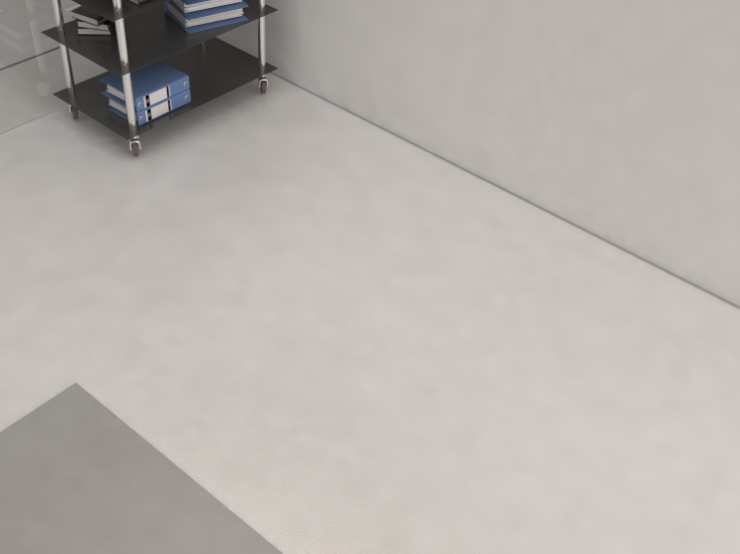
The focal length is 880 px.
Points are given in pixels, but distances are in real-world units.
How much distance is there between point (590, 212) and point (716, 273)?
596 millimetres

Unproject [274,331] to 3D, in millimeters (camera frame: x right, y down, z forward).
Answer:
(-366, 210, 3380)

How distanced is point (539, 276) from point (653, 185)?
0.60 m

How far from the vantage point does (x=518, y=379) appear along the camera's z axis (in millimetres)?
3286

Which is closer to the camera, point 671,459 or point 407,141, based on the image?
point 671,459

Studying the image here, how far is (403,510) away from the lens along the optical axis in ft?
9.25

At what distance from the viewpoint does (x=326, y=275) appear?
3.65 meters

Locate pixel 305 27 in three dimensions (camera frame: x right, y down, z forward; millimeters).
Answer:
(-332, -1280, 4538)

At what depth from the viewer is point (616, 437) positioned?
311cm

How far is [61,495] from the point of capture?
9.07ft

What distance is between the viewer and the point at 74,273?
11.6 ft

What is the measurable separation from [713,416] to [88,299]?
2398mm

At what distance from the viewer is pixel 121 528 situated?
2692 mm

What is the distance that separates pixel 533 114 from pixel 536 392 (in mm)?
1310

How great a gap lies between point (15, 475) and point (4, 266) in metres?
1.06

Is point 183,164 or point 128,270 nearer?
point 128,270

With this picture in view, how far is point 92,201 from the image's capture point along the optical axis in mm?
3903

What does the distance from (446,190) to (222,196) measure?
104 centimetres

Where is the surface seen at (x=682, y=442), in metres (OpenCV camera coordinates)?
(1.10, 0.58, 3.12)

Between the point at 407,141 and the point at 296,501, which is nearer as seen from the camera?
the point at 296,501

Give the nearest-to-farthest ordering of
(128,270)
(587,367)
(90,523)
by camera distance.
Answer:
(90,523)
(587,367)
(128,270)

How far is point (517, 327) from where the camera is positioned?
11.5 feet

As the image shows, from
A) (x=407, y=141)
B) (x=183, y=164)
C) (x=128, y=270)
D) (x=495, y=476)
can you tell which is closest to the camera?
(x=495, y=476)
